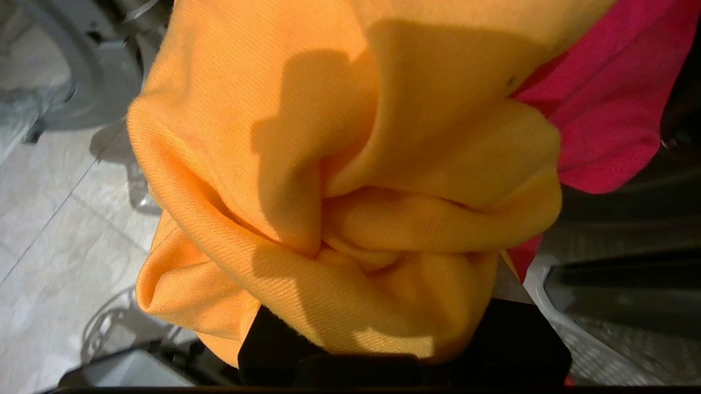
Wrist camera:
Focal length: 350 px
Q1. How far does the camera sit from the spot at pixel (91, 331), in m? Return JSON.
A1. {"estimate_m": 0.835}

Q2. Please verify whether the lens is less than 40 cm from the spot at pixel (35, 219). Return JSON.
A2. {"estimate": false}

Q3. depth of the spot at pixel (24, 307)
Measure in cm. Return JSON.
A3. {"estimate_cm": 87.7}

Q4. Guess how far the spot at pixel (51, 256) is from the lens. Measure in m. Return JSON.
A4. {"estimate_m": 0.900}

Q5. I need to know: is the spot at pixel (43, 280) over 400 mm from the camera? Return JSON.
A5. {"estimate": true}

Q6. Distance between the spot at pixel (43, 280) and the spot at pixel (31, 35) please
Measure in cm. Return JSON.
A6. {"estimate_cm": 79.1}

